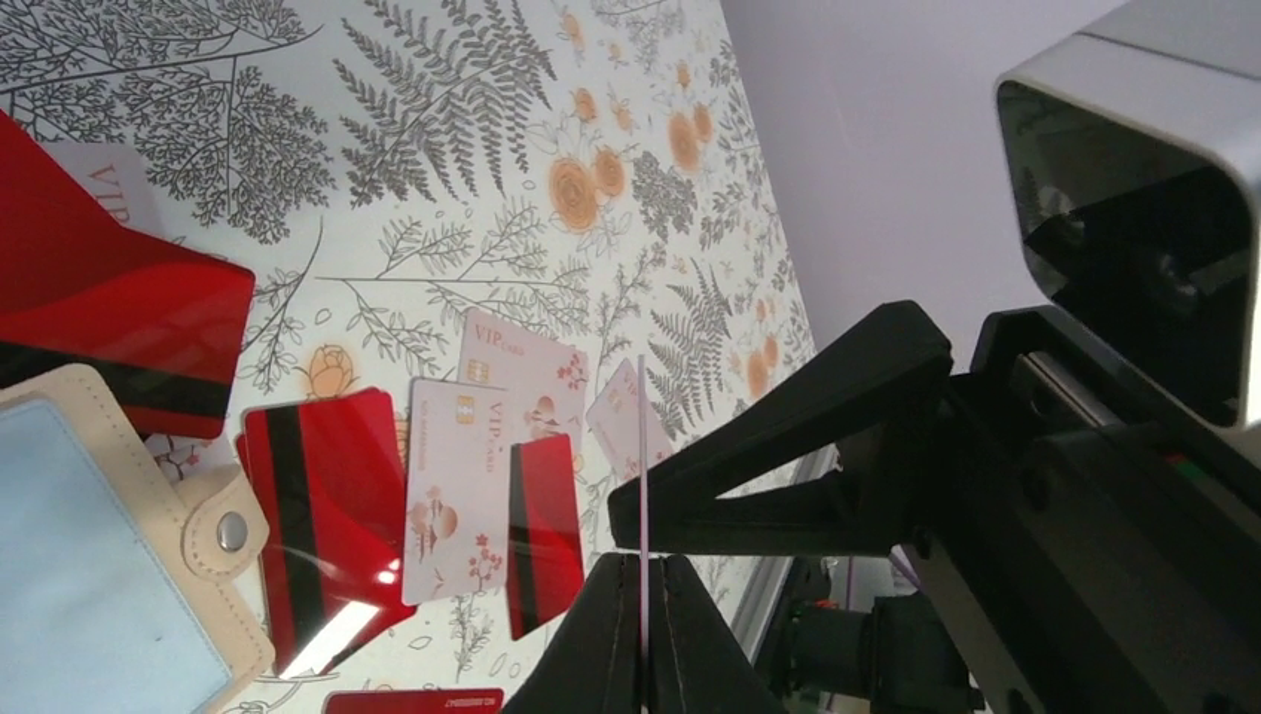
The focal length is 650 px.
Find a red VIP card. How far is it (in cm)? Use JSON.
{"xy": [317, 446], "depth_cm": 21.8}
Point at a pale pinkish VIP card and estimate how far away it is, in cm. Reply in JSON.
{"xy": [457, 449], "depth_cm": 26.7}
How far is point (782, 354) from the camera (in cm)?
59.0
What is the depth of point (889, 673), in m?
0.44
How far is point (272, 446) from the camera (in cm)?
20.5
